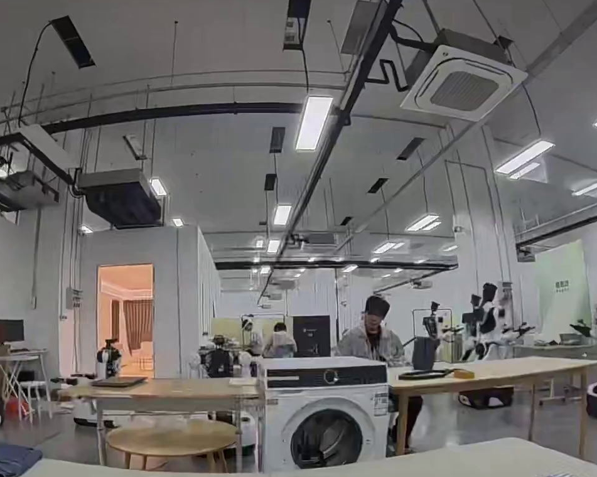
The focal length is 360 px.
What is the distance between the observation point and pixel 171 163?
8265 millimetres

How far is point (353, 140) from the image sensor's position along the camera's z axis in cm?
814.6

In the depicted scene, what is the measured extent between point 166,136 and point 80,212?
8.042 feet

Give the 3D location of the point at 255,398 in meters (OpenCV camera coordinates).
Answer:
(-0.178, 0.706, 1.469)

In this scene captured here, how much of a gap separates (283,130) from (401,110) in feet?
8.150

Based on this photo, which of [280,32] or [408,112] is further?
[408,112]

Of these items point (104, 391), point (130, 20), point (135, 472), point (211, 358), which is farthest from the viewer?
point (130, 20)

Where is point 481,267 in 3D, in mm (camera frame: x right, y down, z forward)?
(3588, 383, 6552)

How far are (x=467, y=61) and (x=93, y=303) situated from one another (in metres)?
6.682

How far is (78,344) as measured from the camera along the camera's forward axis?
5.430m

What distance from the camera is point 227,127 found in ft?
24.083

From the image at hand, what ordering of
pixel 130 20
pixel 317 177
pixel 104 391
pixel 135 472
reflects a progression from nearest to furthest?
pixel 135 472 → pixel 104 391 → pixel 130 20 → pixel 317 177

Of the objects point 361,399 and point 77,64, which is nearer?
point 361,399

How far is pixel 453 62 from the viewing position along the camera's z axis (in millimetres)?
2969

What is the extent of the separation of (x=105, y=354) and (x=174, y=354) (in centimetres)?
293.5

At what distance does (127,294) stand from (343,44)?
581.0cm

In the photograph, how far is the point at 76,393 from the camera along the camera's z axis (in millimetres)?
1326

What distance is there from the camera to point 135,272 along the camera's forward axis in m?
6.390

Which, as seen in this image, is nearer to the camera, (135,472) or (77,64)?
(135,472)

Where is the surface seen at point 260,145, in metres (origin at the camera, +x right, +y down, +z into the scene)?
(-0.797, -2.159, 8.131)

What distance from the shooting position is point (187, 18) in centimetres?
444.4

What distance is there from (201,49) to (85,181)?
2759 millimetres

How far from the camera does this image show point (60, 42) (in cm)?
414.7
